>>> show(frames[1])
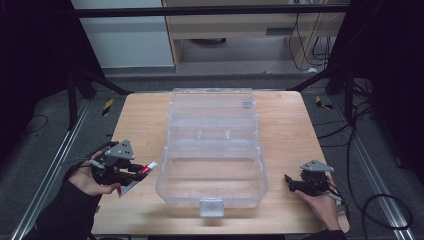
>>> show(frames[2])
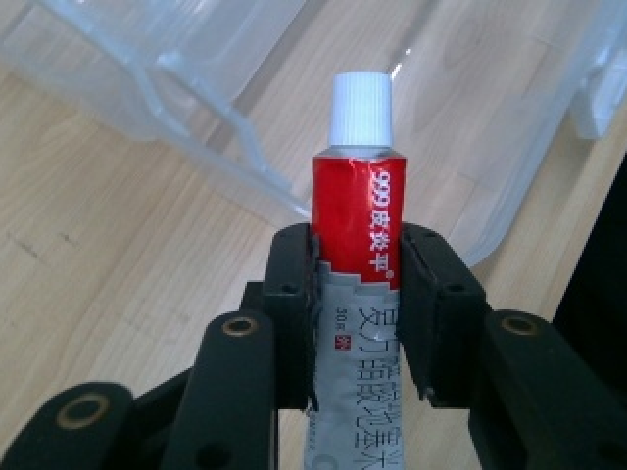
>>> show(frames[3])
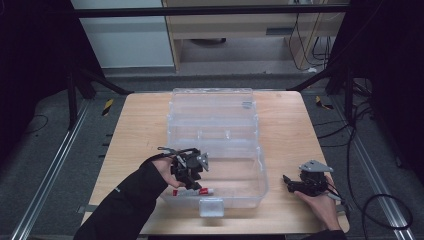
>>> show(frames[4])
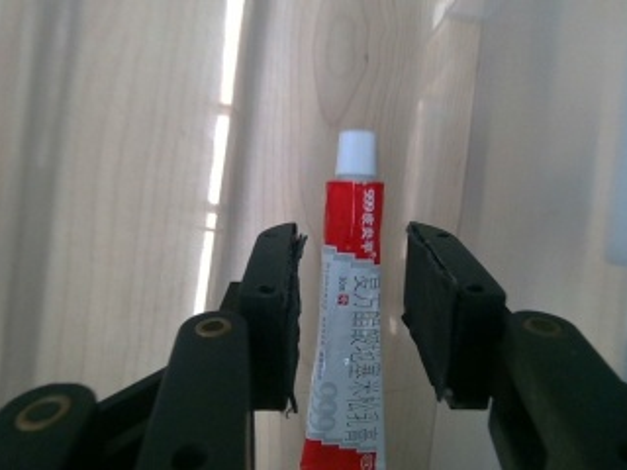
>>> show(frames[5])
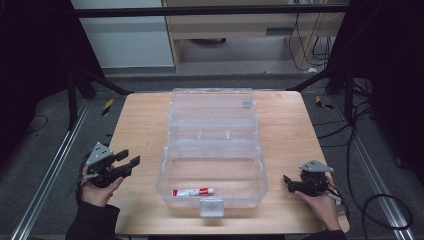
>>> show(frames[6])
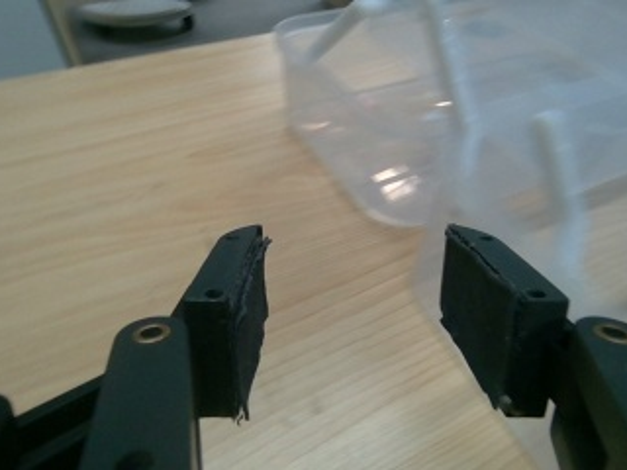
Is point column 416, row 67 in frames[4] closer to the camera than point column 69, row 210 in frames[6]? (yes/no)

yes

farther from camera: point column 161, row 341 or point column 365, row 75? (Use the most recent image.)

point column 365, row 75

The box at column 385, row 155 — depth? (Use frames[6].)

339 millimeters

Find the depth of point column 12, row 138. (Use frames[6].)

341 millimeters

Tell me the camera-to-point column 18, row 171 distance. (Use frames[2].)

297 millimeters

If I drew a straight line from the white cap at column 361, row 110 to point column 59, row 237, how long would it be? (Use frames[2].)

260 millimeters

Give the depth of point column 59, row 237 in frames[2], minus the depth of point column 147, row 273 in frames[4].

114 millimeters

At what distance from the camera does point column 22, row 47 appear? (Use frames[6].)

1104 millimeters

